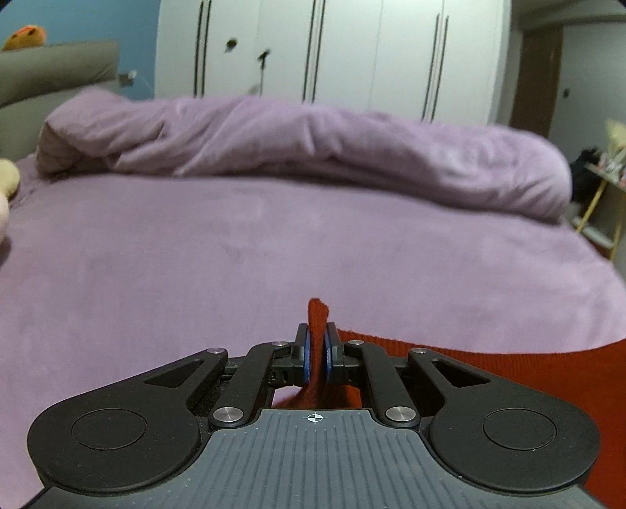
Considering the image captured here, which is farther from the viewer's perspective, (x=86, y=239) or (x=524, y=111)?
(x=524, y=111)

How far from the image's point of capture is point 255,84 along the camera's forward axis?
65.68 inches

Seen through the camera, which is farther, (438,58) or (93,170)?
(438,58)

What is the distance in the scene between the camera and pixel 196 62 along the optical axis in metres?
1.58

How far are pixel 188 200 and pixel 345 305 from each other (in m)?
0.37

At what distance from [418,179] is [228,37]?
1.77 metres

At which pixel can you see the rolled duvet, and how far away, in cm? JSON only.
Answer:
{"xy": [313, 145], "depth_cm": 58.6}

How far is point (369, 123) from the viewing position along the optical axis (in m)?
0.58

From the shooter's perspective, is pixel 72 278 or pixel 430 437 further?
pixel 72 278

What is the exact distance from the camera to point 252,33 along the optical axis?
145.8cm

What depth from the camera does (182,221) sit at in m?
0.44

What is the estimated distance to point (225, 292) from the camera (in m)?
0.31

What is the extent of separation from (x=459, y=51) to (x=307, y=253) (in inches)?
74.35

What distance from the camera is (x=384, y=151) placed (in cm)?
56.6

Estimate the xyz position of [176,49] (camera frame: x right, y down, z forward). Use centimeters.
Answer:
(-97.3, -149.8, 152.1)

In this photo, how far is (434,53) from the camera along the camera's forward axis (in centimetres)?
139.6

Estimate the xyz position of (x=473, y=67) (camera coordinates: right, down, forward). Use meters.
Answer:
(1.053, -1.246, 1.381)

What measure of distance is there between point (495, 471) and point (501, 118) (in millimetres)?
3942
